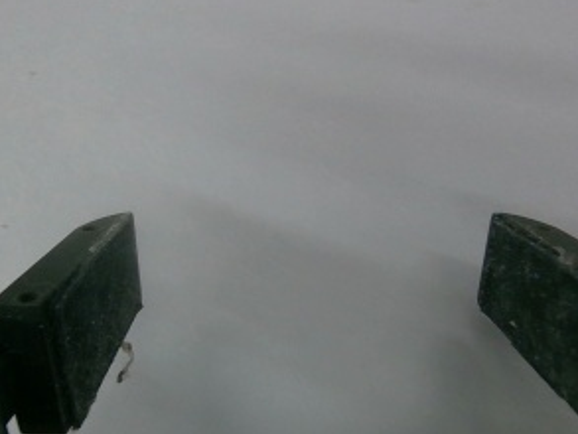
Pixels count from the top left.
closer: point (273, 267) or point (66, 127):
point (273, 267)
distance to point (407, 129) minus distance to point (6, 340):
6.2 centimeters
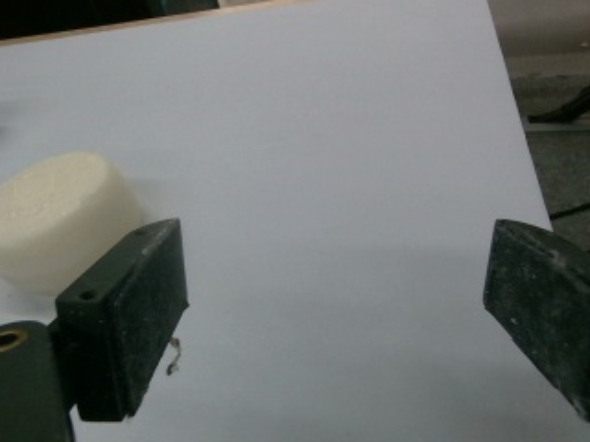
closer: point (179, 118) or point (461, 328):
point (461, 328)
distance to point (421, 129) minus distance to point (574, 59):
-121.2 centimeters
